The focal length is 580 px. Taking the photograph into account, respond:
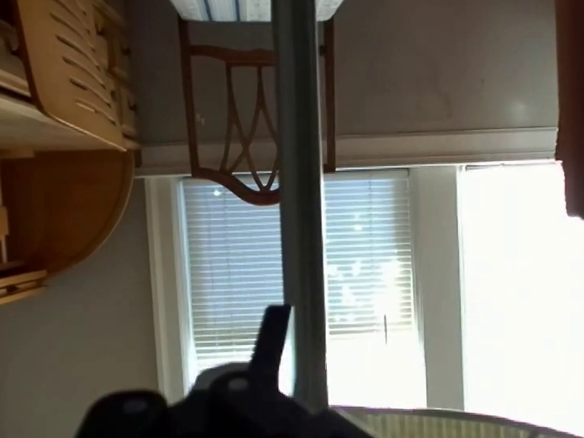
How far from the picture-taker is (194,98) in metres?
1.625

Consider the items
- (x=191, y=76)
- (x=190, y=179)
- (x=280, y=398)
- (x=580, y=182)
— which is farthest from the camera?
(x=190, y=179)

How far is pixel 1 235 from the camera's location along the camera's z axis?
5.216 ft

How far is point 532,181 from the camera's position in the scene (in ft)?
5.293

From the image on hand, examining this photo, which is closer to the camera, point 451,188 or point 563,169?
point 563,169

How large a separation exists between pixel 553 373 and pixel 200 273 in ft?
3.526

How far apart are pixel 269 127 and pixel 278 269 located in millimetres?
411

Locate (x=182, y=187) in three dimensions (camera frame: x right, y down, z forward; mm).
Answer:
(-314, -90, 1729)

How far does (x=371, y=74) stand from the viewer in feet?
5.291

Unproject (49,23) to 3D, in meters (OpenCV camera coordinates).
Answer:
(-0.406, -0.329, 1.045)

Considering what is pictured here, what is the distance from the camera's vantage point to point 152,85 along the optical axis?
1.686 metres

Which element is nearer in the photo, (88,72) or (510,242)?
(88,72)

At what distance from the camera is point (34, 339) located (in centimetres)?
179.6

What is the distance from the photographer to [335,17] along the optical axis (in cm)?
160.9

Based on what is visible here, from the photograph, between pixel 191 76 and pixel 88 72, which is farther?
pixel 191 76

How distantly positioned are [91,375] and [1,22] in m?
1.124

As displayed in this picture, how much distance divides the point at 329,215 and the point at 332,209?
0.021 meters

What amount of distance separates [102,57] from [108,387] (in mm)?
951

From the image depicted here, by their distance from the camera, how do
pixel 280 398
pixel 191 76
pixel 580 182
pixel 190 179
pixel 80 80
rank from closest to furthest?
1. pixel 280 398
2. pixel 580 182
3. pixel 80 80
4. pixel 191 76
5. pixel 190 179

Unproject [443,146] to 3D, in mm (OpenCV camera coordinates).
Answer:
(423, -203, 1608)

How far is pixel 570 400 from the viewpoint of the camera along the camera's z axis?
1630 mm

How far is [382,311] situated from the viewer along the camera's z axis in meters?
1.671

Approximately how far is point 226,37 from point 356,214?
59.1 centimetres
